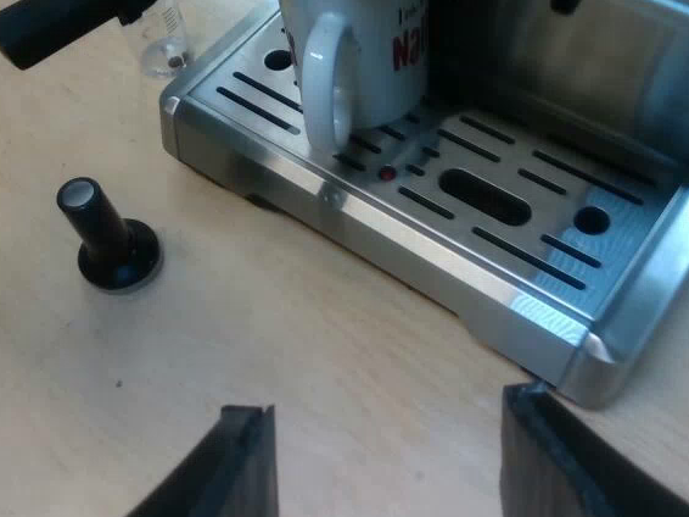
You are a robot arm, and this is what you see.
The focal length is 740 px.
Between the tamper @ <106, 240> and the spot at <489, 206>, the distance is 221mm.
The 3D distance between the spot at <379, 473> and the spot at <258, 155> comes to 196mm.
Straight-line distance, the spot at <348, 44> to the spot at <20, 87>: 304mm.
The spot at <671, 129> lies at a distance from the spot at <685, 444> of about 165mm.
